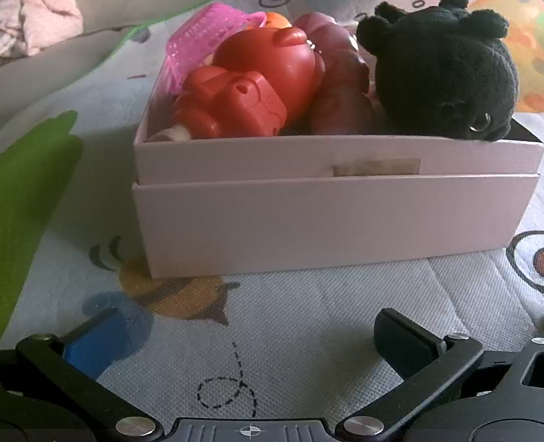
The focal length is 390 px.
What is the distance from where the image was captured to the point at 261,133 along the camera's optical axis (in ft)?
0.483

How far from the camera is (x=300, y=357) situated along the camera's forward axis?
0.472 ft

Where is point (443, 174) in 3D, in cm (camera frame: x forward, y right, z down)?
(15.9, 7.6, -2.0)

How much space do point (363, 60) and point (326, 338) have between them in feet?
0.448

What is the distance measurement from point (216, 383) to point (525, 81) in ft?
1.876

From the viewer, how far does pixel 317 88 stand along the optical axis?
171 millimetres

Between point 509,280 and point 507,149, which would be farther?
point 509,280

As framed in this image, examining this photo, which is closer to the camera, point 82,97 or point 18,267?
point 18,267

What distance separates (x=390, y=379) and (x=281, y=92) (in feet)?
0.406

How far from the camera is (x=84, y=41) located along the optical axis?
922mm

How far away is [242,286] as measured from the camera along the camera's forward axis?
0.172 meters

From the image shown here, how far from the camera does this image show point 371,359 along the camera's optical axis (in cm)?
14.4

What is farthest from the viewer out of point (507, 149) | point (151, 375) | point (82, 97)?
point (82, 97)

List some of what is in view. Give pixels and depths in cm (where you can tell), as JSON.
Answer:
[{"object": "pink toy basket", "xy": [207, 34]}, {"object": "pink cardboard box", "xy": [331, 221], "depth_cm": 16.5}, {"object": "black plush toy", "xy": [444, 71], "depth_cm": 13.4}]

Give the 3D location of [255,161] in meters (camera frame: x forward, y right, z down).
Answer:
(0.145, -0.006, -0.022)

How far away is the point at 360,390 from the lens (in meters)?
0.133

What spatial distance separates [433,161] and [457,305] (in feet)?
0.224

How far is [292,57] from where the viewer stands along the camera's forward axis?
0.158m
